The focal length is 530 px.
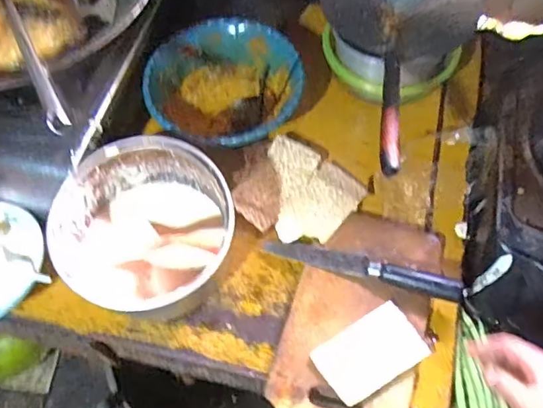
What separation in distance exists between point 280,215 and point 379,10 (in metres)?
0.339

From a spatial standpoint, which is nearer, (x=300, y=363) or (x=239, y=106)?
(x=300, y=363)

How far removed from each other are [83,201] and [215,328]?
0.734 ft

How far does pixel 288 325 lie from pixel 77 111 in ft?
1.231

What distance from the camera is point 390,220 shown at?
684 millimetres

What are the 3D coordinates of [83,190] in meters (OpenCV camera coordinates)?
(-0.227, -0.017, 0.637)

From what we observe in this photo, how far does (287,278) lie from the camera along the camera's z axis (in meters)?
0.663

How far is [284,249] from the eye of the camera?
2.227 feet

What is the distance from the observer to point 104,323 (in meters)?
0.653

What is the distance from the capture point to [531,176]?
0.643m

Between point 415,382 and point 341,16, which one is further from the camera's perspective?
point 341,16

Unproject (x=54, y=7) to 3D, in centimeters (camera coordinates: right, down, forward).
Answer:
(-27.6, -25.0, 66.9)

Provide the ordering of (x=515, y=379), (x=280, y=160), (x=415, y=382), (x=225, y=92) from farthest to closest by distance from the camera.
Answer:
(x=225, y=92) → (x=280, y=160) → (x=415, y=382) → (x=515, y=379)

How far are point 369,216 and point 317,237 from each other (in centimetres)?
7.4

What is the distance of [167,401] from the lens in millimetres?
874

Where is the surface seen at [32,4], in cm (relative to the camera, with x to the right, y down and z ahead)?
(-30.4, -25.4, 66.9)

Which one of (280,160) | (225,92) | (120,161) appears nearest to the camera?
(120,161)

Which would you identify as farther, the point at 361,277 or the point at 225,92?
the point at 225,92

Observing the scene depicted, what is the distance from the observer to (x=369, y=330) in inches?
23.70

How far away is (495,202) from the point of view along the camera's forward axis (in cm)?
64.2

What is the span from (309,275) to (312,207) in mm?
92

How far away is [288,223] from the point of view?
2.237ft

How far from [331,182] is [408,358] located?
0.244 meters
